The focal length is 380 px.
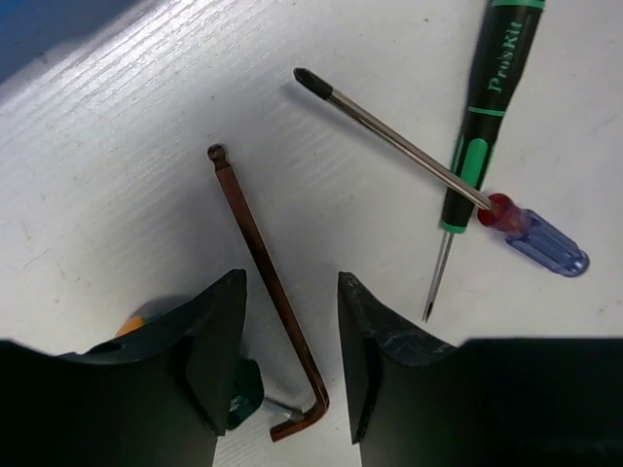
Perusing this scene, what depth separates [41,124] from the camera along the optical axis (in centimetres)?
11.6

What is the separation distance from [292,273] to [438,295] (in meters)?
0.076

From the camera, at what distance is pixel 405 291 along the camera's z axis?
0.587ft

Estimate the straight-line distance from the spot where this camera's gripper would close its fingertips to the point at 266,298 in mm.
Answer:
18

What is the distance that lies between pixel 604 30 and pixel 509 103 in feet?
0.177

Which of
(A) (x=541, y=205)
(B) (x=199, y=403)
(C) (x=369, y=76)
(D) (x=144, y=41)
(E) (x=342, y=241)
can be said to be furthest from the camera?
(A) (x=541, y=205)

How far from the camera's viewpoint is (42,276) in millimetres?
134

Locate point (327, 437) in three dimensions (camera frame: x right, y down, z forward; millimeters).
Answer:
(13, 108, 205)

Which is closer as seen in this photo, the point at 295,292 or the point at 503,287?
the point at 295,292

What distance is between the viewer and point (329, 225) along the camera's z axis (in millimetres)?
155

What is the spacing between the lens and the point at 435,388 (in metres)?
0.047

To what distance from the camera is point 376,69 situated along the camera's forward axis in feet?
0.445

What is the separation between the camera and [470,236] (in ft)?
0.577

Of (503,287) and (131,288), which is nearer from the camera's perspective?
(131,288)

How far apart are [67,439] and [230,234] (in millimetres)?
101

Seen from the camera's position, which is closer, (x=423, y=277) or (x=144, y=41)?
(x=144, y=41)

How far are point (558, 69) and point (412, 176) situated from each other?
0.073 meters

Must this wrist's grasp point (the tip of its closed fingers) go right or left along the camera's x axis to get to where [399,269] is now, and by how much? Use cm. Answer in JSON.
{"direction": "right", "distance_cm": 4.9}

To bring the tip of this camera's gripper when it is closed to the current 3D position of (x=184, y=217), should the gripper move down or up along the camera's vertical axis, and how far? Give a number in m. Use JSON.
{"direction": "up", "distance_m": 0.024}

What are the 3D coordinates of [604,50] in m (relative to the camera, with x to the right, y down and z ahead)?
(0.123, -0.077, 0.155)

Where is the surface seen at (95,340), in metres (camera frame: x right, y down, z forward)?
(-0.082, 0.040, 0.149)

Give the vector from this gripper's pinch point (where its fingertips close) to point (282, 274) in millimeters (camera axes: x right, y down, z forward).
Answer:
(-3, -1, 9)

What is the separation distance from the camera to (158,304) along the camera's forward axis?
15.0cm

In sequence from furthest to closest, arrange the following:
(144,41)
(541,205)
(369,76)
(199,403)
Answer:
(541,205), (369,76), (144,41), (199,403)

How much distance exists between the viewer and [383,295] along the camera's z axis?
176mm

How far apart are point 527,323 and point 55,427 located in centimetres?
22.6

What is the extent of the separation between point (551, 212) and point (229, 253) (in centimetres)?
15.4
